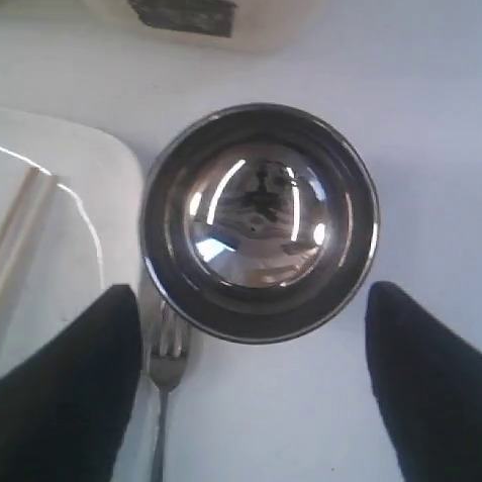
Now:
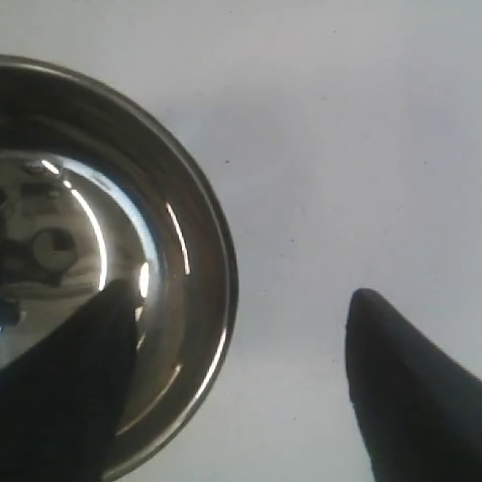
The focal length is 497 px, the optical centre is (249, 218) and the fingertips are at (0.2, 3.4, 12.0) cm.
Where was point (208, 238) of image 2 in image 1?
[367, 220]
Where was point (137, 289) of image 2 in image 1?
[313, 238]
